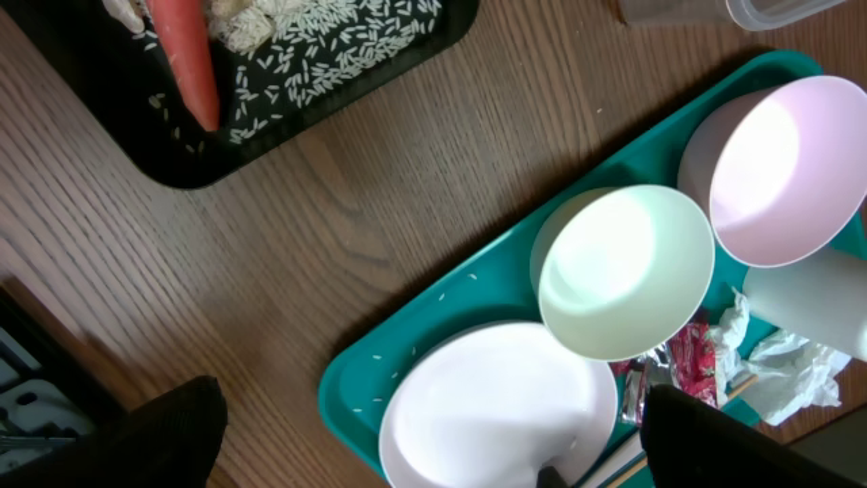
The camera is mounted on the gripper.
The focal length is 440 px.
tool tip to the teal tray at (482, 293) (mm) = 216
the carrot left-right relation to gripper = left
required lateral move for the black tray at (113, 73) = left
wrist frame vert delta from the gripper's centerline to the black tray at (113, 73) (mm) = 53 up
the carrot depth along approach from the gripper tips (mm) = 159
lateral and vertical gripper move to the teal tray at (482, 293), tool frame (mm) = 34 right, 94 down
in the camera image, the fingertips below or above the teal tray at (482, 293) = below
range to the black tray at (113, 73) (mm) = 221
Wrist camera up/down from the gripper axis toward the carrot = up
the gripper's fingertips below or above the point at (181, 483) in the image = above
